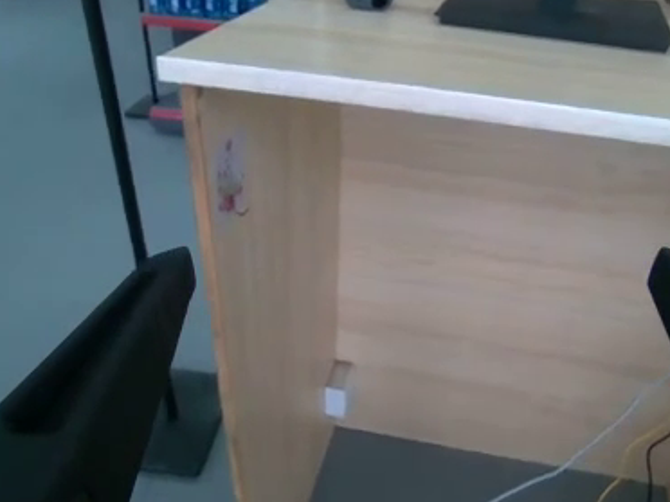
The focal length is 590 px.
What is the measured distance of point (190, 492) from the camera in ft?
3.723

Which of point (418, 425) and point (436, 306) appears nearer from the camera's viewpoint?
point (436, 306)

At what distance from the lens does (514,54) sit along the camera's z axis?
491 mm

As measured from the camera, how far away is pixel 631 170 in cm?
83.7

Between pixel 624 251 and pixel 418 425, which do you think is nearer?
pixel 624 251

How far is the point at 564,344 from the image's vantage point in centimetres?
102.8

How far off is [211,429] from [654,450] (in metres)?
0.907

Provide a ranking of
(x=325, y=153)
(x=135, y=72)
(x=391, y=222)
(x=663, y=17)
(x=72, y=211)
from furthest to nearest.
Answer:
(x=135, y=72) > (x=72, y=211) > (x=391, y=222) > (x=325, y=153) > (x=663, y=17)

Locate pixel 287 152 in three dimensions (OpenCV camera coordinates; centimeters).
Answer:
(-5.5, -11.3, 69.0)

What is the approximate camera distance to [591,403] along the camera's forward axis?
1.084 metres

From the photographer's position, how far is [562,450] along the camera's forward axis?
3.829 feet

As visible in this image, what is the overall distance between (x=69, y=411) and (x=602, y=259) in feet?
3.164

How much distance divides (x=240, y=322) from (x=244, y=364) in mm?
65

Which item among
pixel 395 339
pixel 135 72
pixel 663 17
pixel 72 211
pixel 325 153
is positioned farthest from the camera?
pixel 135 72

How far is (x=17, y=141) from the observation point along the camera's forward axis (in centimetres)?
226.5

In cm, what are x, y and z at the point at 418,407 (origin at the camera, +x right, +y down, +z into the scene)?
(17.4, 33.0, 119.4)

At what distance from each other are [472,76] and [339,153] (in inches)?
19.71

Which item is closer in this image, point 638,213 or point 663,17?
point 663,17

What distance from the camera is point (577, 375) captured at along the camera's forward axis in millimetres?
1057

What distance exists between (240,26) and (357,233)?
0.508m

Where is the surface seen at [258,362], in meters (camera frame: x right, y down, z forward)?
(-0.097, 0.143, 0.740)

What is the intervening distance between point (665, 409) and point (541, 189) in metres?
0.517

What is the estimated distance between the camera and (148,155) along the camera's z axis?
2.246 meters
